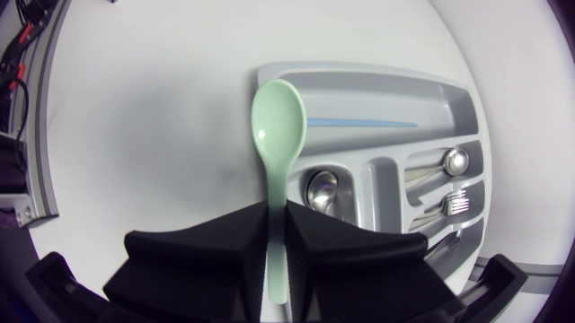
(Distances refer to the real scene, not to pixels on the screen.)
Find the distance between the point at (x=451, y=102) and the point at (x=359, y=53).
The distance is about 20.6 centimetres.

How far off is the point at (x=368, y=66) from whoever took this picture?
17.6 centimetres or so.

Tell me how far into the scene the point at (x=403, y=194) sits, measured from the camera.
Roughly 16.6 centimetres.

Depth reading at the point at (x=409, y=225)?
16.4 centimetres.

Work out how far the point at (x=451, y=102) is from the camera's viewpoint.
Close to 25.9 centimetres.

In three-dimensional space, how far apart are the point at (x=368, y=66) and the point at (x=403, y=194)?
Approximately 12.9 centimetres.

